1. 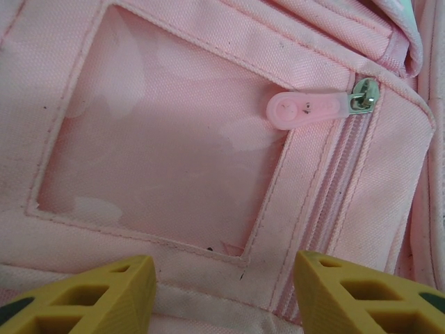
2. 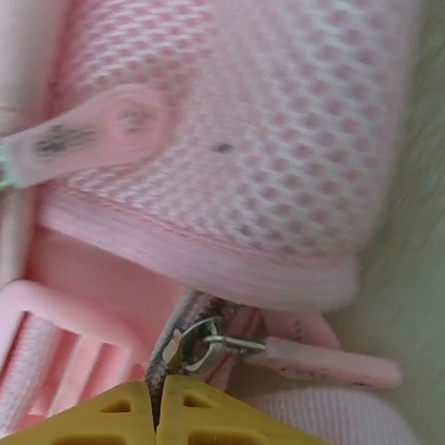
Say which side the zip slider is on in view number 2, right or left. Left
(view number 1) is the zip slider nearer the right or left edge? Right
